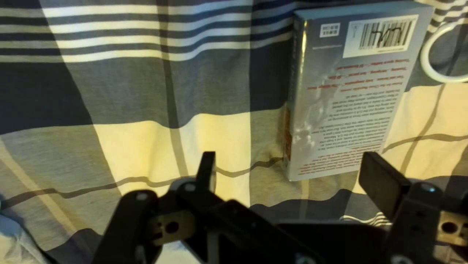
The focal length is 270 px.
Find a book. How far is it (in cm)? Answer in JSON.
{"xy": [347, 99], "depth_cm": 24.6}
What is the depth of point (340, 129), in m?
0.267
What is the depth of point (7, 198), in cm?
26.6
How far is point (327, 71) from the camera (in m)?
0.225
